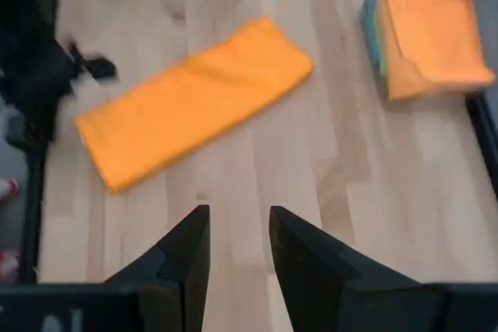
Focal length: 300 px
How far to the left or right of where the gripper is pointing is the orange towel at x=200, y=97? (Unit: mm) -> left: 40 mm
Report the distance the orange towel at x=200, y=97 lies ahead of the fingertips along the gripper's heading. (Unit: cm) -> 42.5 cm
